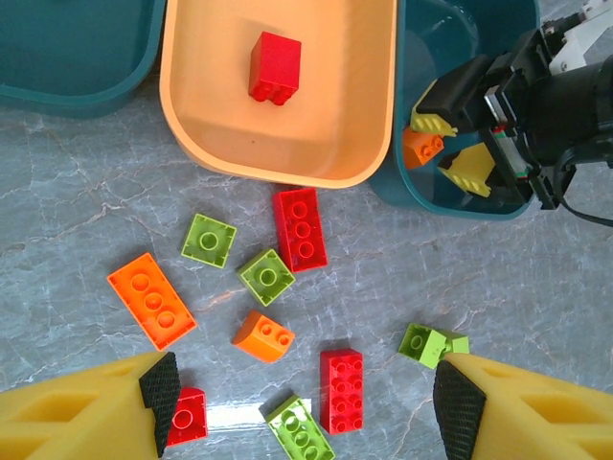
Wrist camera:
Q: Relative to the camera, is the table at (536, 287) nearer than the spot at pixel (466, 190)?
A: No.
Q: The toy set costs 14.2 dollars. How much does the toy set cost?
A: 14.2 dollars
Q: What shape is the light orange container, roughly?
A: A rectangle with rounded corners
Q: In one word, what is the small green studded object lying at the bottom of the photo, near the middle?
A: Brick
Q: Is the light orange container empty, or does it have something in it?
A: It has one red block in it.
